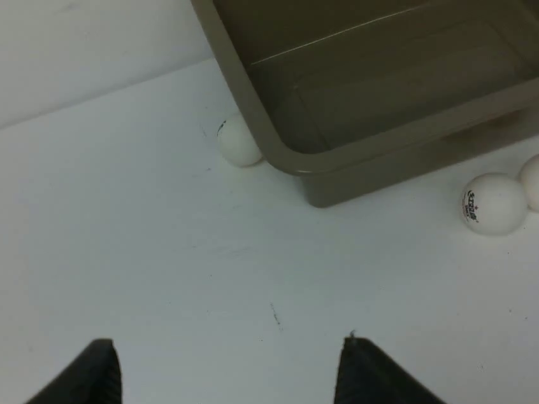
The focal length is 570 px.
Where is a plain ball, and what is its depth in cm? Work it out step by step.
Pixel: (239, 148)
Opposite edges: (225, 121), (247, 165)
Size in the image = √((247 − 225)² + (165 − 121)²) = 49 px
Real size ≈ 3.8 cm
Distance from the camera = focal length × real size ÷ size in the image = 570 × 3.8 ÷ 49 = 44.2 cm
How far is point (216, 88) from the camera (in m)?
0.51
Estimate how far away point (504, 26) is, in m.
0.49
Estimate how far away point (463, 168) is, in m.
0.42
